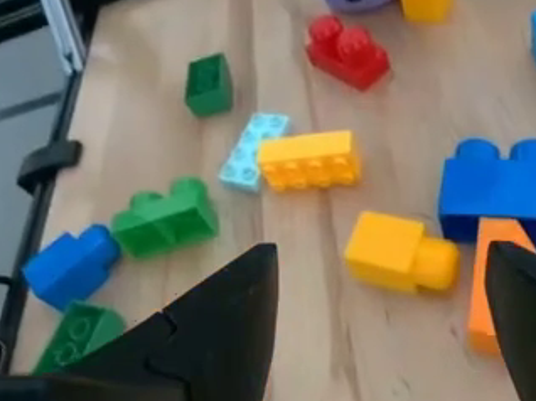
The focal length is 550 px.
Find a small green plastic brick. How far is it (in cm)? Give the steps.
Pixel: (166, 223)
Opposite edges: (113, 235), (210, 203)
Apparent size = √((210 - 113)² + (235 - 203)²) = 102 px
Actual size ≈ 6.7 cm
Distance from the camera = focal length · actual size / apparent size = 550 · 6.7 / 102 = 36.1 cm
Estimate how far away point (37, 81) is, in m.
2.160
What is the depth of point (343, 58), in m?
0.406
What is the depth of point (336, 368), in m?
0.294
